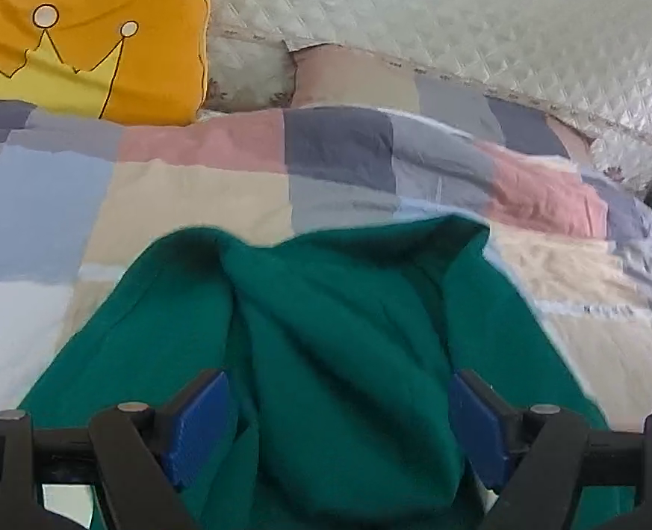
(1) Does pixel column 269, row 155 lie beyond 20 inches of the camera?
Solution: Yes
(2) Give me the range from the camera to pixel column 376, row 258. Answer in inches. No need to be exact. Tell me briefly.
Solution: 23 inches, roughly.
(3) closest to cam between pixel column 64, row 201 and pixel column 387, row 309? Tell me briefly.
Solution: Pixel column 387, row 309 sits closer.
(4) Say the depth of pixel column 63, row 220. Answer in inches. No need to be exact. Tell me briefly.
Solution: That's 23 inches.
